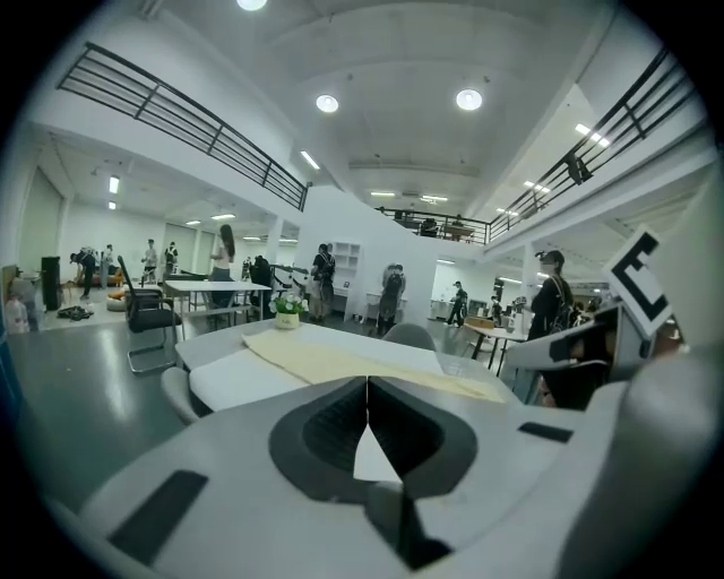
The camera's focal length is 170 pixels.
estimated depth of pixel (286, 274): 3.7 m
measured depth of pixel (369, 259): 4.3 m
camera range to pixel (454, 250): 5.2 m
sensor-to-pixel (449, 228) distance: 5.3 m
